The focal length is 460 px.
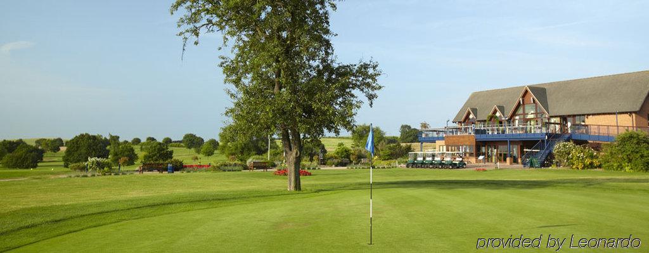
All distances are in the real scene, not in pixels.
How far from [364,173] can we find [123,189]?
24.3 meters

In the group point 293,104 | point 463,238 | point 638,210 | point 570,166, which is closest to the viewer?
point 463,238

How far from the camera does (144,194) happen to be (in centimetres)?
2419

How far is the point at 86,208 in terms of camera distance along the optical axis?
1667 centimetres

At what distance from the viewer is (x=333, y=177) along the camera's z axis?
40.9 metres

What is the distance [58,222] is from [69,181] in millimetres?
24355

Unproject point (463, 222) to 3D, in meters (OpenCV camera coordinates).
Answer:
(3.59, 2.49, 11.96)

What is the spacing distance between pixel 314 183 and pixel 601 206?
20695mm

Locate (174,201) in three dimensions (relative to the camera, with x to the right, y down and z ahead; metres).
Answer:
(-6.17, 3.10, 19.08)

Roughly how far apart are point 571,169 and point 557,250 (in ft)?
127

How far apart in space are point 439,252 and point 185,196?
15423mm

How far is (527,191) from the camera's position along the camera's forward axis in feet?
68.9

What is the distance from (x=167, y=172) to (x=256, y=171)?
9.39 metres

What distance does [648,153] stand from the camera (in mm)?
38312

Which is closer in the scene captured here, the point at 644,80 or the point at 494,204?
the point at 494,204

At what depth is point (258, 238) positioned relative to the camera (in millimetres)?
10297

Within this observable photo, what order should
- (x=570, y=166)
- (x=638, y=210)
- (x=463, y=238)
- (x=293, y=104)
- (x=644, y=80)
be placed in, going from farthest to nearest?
(x=644, y=80), (x=570, y=166), (x=293, y=104), (x=638, y=210), (x=463, y=238)

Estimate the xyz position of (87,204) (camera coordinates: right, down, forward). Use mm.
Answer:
(-9242, 3036, 18047)

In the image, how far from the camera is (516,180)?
109ft

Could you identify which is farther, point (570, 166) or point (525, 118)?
point (525, 118)

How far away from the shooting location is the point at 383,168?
53938 millimetres

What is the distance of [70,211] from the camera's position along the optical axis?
1578 cm

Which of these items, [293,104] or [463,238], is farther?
[293,104]
